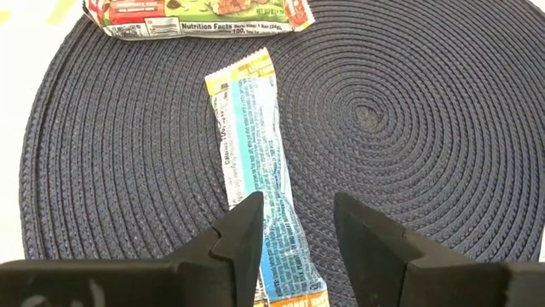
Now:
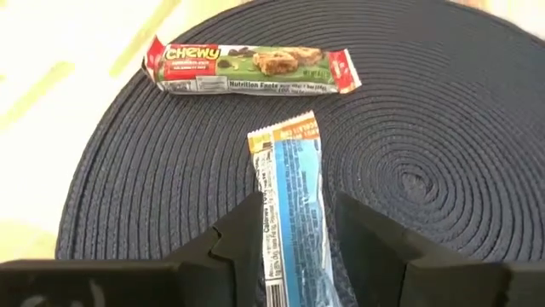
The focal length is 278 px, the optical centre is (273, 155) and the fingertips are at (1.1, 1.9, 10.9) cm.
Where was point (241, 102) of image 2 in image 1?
[196, 46]
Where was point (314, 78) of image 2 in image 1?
[268, 16]
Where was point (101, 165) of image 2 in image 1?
[55, 117]
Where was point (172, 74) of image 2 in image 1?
[118, 17]
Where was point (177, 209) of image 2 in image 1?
[141, 154]
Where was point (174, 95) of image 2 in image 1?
[125, 41]
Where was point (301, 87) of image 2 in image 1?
[255, 27]
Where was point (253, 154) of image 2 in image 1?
[211, 96]
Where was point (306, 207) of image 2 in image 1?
[264, 138]
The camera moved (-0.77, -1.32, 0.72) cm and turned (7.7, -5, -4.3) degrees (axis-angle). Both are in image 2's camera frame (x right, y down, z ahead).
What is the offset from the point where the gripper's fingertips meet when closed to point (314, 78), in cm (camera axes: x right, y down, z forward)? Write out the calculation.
In image 1: (268, 16)
Lens distortion: small
Corrected for the turn = (268, 16) rotated by (-7.7, 5, 4.3) degrees = (300, 60)
Disparity in y = 60 − 78 = -18 px
Pixels from centre = 60 − 155 = -95 px
Depth = (focal length × move down − pixels from centre × move ahead) ÷ disparity = (278 × (-1.32) − (-95) × 0.72) ÷ (-18) = (-366.96 − (-68.4)) ÷ (-18) = -298.56 ÷ (-18) = 16.6 cm
Right of the camera = (x − centre x) × depth ÷ focal length = (314 − 273) × 16.6 ÷ 278 = 2.4 cm
Down from the camera = (y − centre y) × depth ÷ focal length = (78 − 155) × 16.6 ÷ 278 = -4.6 cm
From the fingertips = (right, down, depth) − fingertips = (2.4, -4.6, 16.6) − (1.1, 1.9, 10.9) = (1.3, -6.5, 5.7) cm
Between the fingers? no
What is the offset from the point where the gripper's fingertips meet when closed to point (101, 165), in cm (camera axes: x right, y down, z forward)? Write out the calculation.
In image 1: (55, 117)
Lens distortion: small
Corrected for the turn = (55, 117) rotated by (-7.7, 5, 4.3) degrees = (96, 142)
Disparity in y = 142 − 165 = -23 px
Pixels from centre = 142 − 155 = -13 px
Depth = (focal length × move down − pixels from centre × move ahead) ÷ disparity = (278 × (-1.32) − (-13) × 0.72) ÷ (-23) = (-366.96 − (-9.36)) ÷ (-23) = -357.6 ÷ (-23) = 15.5 cm
Right of the camera = (x − centre x) × depth ÷ focal length = (101 − 273) × 15.5 ÷ 278 = -9.6 cm
Down from the camera = (y − centre y) × depth ÷ focal length = (165 − 155) × 15.5 ÷ 278 = 0.6 cm
From the fingertips = (right, down, depth) − fingertips = (-9.6, 0.6, 15.5) − (1.1, 1.9, 10.9) = (-10.7, -1.3, 4.6) cm
Between the fingers? no
